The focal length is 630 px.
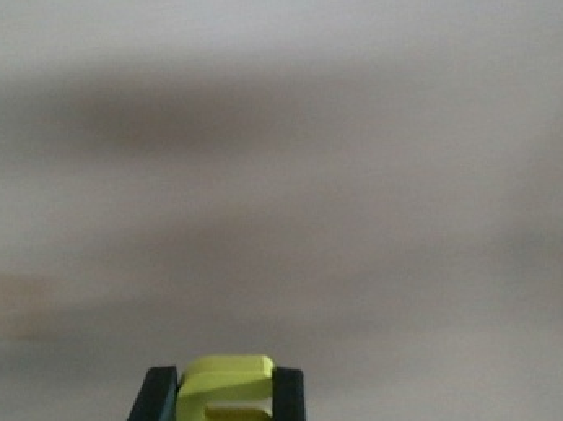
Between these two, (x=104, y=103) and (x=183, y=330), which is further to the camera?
(x=183, y=330)

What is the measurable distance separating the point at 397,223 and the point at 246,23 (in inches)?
3.28

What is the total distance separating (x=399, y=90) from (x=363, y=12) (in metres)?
0.027

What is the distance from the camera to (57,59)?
190 mm

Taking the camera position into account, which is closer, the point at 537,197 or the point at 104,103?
the point at 104,103

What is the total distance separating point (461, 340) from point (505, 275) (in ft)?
0.093

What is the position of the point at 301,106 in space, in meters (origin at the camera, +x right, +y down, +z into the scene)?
(0.006, -0.034, 0.201)

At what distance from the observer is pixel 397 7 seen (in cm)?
19.6

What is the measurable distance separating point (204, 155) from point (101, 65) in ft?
0.139

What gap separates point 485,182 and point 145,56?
0.392 feet

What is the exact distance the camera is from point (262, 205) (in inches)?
8.24

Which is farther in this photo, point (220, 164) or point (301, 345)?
point (301, 345)

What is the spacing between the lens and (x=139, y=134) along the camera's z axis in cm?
19.9

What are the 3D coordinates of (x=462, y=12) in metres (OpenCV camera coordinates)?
(0.058, -0.063, 0.198)

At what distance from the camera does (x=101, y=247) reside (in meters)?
0.208

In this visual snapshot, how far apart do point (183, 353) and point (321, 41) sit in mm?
116

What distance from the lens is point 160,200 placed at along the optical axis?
20.5 cm

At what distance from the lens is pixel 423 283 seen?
0.729 ft

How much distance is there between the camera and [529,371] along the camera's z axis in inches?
9.27

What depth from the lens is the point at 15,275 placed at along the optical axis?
0.208 meters

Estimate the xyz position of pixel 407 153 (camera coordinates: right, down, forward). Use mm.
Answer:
(42, -19, 209)
